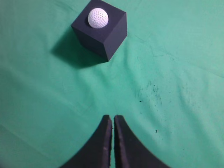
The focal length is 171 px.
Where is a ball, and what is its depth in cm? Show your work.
Location: (98, 18)
Endpoints: (98, 7), (98, 28)
Size in the image = 28 - 7 = 21 px
Real size ≈ 4.1 cm
Depth = focal length * real size / size in the image = 171 * 4.1 / 21 = 33.4 cm
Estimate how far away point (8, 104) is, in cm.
39.0
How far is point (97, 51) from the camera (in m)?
0.388
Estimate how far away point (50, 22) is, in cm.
46.3
